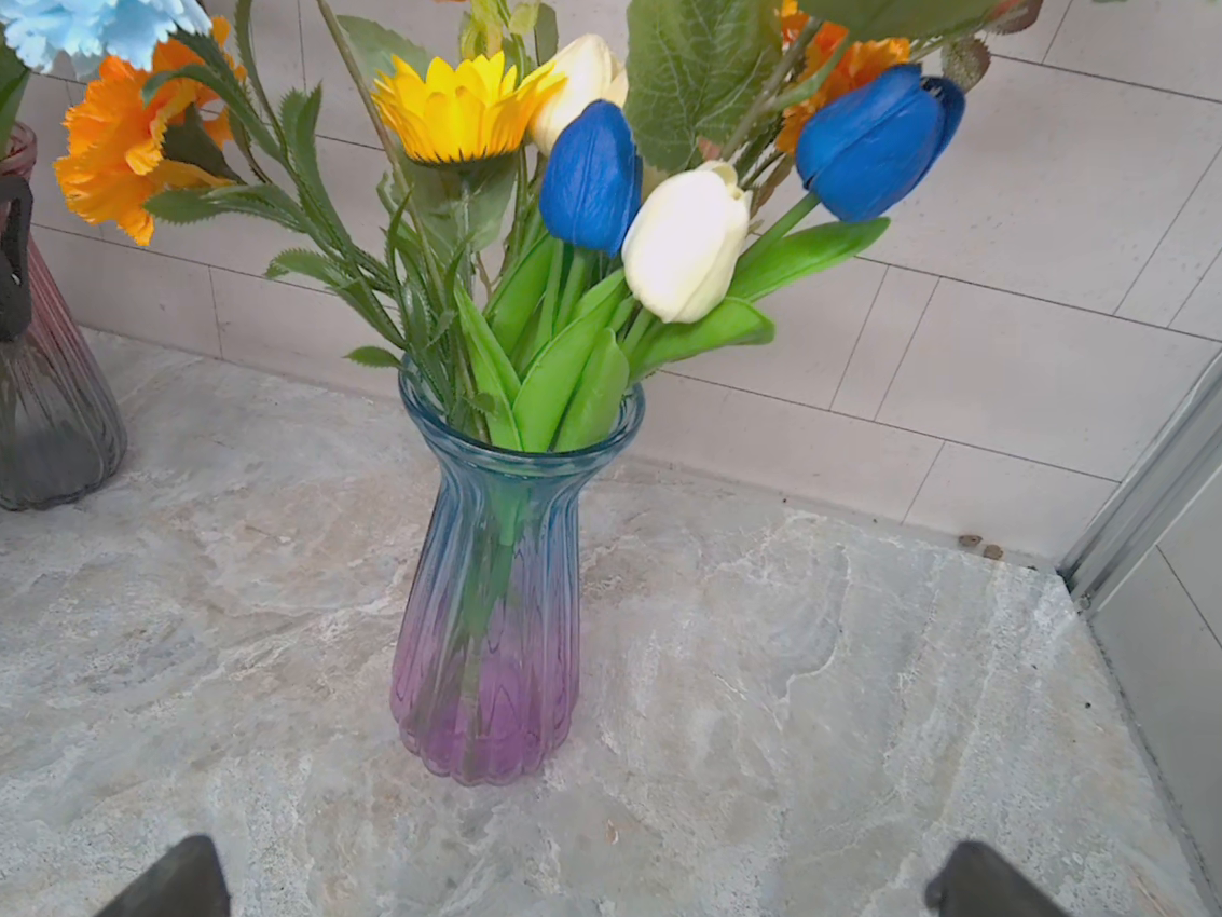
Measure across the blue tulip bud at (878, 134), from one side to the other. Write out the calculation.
True size ≈ 3.1 cm
Edge pixels: (841, 97), (923, 178)
Size in pixels = sqrt((923 - 841)^2 + (178 - 97)^2) = 115 px
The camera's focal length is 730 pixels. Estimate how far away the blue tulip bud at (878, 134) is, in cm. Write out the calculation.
Distance from the camera = focal length * true size / size in pixels = 730 * 3.1 / 115 = 19.7 cm
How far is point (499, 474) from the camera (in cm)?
27.8
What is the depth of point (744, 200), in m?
0.207
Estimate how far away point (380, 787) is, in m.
0.389
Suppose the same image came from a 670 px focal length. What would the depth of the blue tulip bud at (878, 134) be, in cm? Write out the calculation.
Distance from the camera = focal length * true size / size in pixels = 670 * 3.1 / 115 = 18.1 cm
